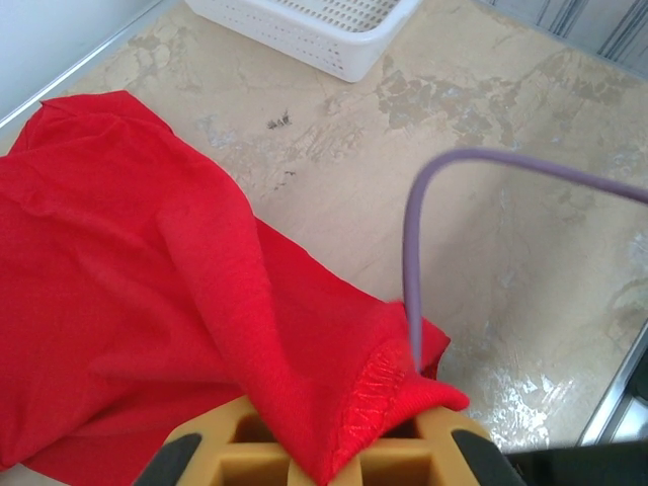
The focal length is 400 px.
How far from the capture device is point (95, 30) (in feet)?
1.970

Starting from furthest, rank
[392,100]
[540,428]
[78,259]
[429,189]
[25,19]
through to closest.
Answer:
1. [25,19]
2. [392,100]
3. [429,189]
4. [78,259]
5. [540,428]

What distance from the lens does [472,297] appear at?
387 mm

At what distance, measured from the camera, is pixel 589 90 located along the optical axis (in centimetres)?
47.1

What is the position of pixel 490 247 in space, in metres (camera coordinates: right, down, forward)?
(0.176, 0.007, 0.405)

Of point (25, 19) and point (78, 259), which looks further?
point (25, 19)

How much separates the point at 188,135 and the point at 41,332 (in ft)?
0.869

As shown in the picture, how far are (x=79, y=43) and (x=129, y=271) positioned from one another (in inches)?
17.47

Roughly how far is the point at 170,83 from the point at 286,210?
0.248 metres

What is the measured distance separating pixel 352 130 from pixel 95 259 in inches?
12.20

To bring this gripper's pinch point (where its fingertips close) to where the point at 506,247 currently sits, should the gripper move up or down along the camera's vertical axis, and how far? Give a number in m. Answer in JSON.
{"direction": "up", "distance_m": 0.027}

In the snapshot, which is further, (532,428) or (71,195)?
(71,195)

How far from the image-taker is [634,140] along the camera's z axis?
0.442 metres

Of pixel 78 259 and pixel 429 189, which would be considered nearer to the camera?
pixel 78 259

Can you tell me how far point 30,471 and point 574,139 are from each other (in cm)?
63.8

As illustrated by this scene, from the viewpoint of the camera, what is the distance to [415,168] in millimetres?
446

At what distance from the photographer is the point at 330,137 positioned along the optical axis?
0.469 meters

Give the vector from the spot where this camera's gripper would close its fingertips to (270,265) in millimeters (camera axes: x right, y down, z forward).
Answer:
(-49, -9, 296)

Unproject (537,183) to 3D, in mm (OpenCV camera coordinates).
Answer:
(238, -62, 430)

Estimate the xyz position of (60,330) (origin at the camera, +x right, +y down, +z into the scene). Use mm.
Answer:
(-240, 83, 361)

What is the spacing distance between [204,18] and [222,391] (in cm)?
50.5

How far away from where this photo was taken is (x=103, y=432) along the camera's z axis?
0.326m

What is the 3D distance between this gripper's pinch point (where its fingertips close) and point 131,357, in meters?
0.293

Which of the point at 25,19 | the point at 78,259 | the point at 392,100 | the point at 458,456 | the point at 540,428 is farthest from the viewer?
the point at 25,19

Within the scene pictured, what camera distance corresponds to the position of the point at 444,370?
0.364 m

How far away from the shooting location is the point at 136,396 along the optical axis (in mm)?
332

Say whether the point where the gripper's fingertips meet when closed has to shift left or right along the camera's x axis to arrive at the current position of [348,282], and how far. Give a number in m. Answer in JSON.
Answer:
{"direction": "right", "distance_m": 0.028}
